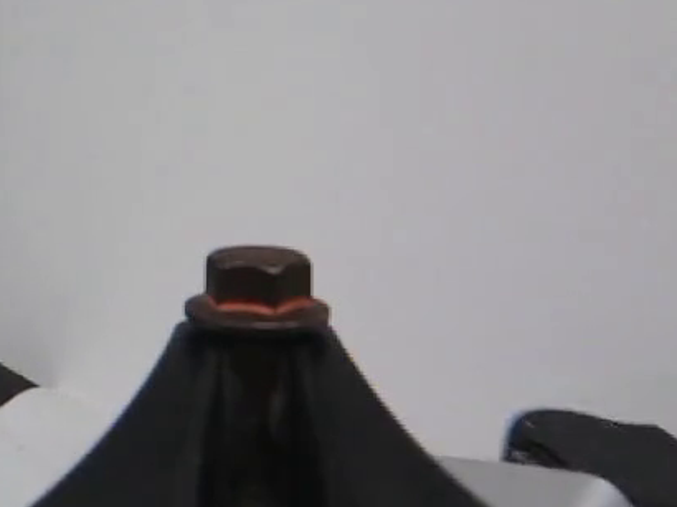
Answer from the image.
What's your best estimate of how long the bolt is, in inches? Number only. 0.6
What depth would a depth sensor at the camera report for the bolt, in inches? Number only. 4.2
